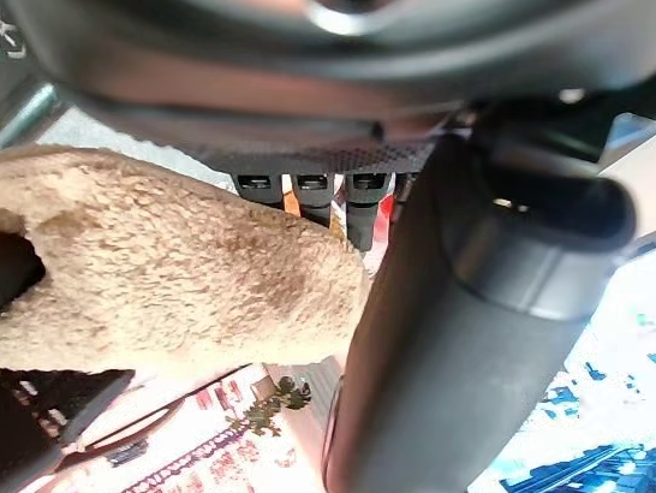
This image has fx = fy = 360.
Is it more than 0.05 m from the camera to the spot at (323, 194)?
Yes.
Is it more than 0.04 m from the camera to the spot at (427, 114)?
Yes.
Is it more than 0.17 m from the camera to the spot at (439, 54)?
No.
